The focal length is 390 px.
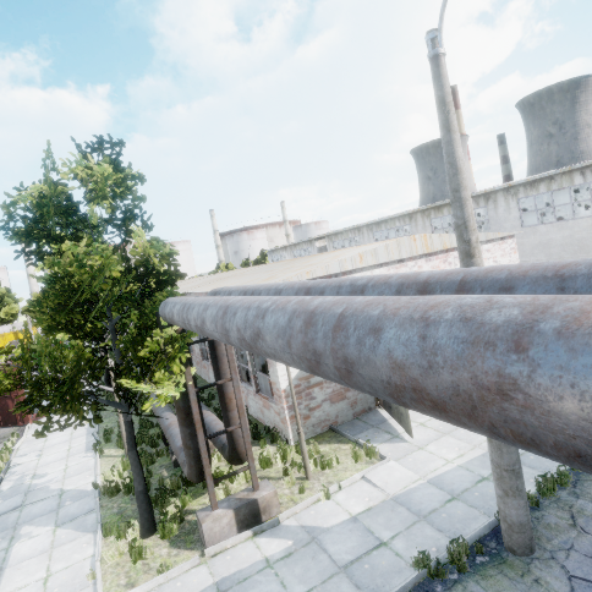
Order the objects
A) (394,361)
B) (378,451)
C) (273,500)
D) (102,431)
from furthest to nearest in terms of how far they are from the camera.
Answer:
(102,431), (378,451), (273,500), (394,361)

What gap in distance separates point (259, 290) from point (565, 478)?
7.88m

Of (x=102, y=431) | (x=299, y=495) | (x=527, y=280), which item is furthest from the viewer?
(x=102, y=431)

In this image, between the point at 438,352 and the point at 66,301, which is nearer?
the point at 438,352

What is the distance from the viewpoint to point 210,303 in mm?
4930

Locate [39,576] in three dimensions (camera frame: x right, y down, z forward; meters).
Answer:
(-5.51, 6.02, 8.76)

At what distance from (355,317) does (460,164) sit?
5.37 meters

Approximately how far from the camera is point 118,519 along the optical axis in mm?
9454

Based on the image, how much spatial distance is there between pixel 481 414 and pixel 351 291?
2.48 meters

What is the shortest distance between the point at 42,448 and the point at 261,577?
1324 cm

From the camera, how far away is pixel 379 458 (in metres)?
10.8

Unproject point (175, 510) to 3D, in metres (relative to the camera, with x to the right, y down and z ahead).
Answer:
(-2.98, 5.28, 9.98)

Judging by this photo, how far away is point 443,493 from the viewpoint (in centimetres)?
891

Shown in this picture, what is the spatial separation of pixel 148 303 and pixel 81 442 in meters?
11.1

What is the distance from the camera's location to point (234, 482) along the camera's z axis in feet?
35.2

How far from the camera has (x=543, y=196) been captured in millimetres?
40701

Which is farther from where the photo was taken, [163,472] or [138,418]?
[138,418]

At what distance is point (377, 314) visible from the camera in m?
2.01

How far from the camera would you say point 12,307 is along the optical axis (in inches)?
2799

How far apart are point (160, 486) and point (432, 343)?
12125 mm

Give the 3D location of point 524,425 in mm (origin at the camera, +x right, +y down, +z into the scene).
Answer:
(740, 416, 1293)

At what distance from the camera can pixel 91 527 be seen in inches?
402

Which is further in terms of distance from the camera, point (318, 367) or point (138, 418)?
point (138, 418)
